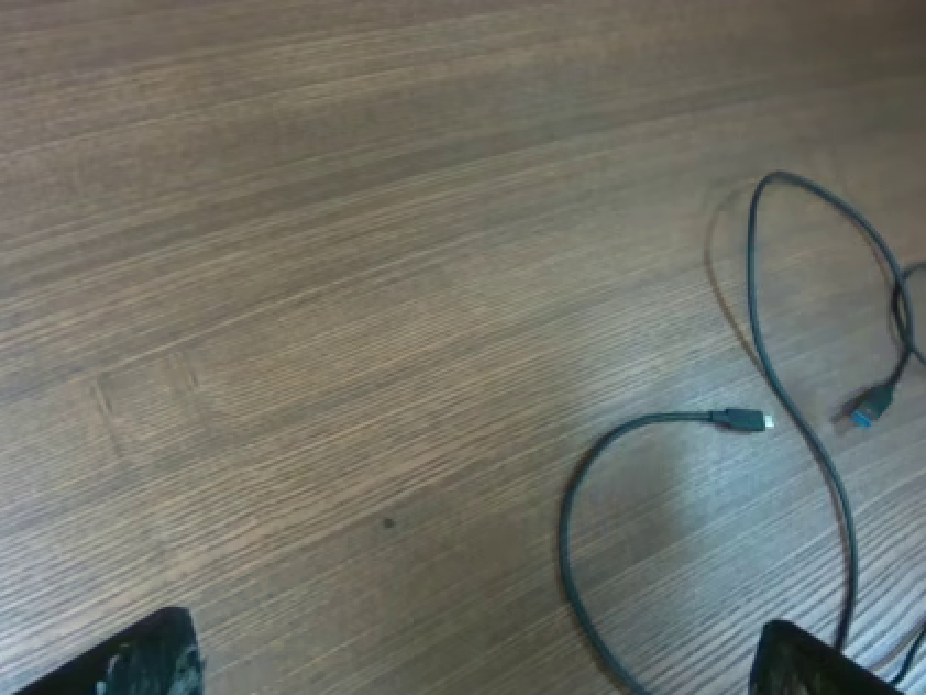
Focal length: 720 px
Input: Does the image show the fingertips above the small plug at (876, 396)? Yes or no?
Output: No
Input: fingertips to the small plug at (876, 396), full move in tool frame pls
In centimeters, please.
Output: Right by 24.6 centimeters / down by 12.3 centimeters / forward by 33.0 centimeters
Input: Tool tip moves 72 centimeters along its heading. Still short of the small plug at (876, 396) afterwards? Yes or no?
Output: No
